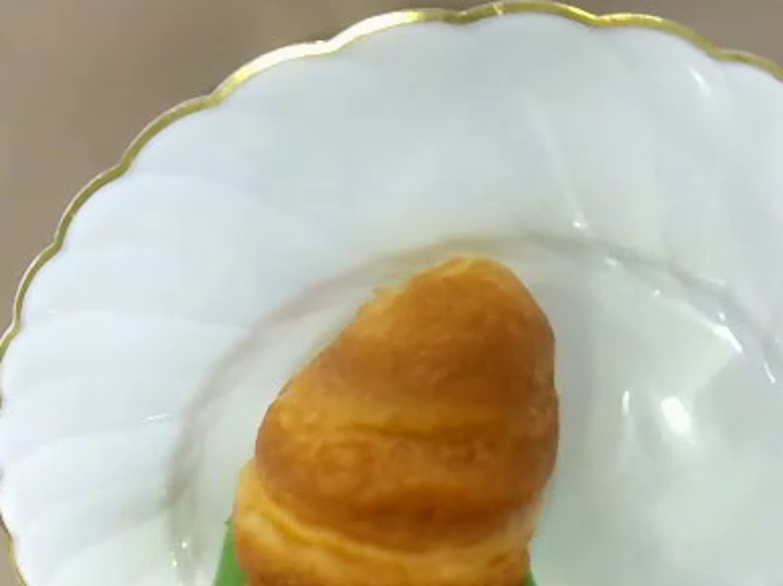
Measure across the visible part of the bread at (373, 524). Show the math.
True size ≈ 4.6 cm
Opposite edges: (235, 494), (528, 559)
Size in the image = √((528 - 235)² + (559 - 494)²) = 300 px
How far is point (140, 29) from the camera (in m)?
0.117
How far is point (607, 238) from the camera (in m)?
0.112
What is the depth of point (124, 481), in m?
0.148
